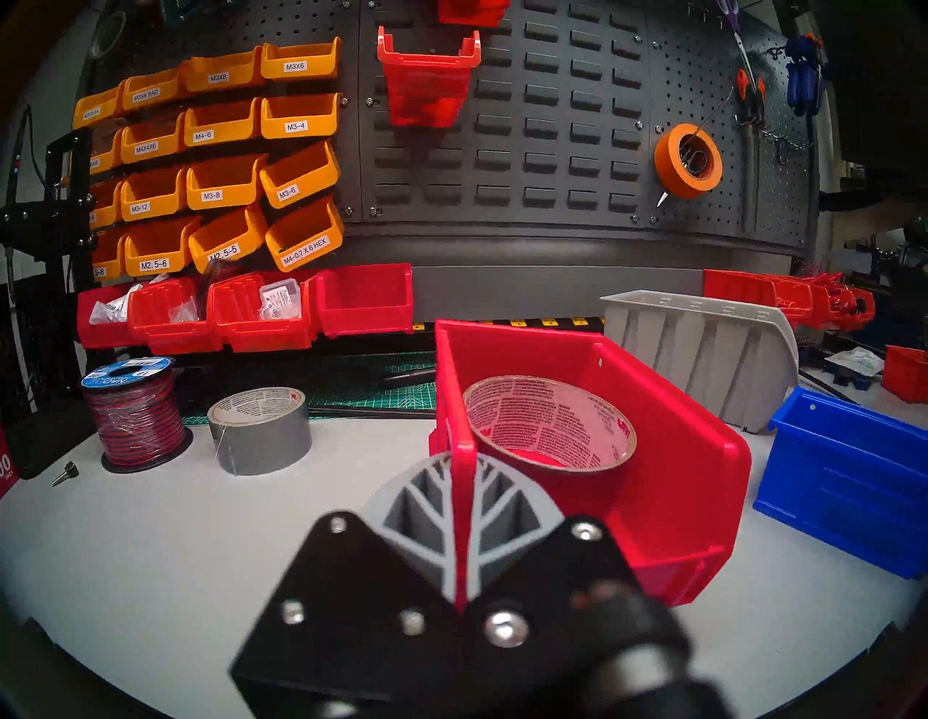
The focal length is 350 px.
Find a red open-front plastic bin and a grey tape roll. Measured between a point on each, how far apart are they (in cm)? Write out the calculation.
Red open-front plastic bin: at (426, 86), depth ≈ 33.4 cm
Grey tape roll: at (259, 428), depth ≈ 28.1 cm
Offset across the image ≈ 36.8 cm
Depth offset = 33.4 - 28.1 = 5.3 cm
Total distance = sqrt(offset across the image^2 + depth offset^2) = sqrt(36.8^2 + 5.3^2) = 37.2 cm
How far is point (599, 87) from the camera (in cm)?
48.7
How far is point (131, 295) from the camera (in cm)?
31.6
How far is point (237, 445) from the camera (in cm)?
27.8
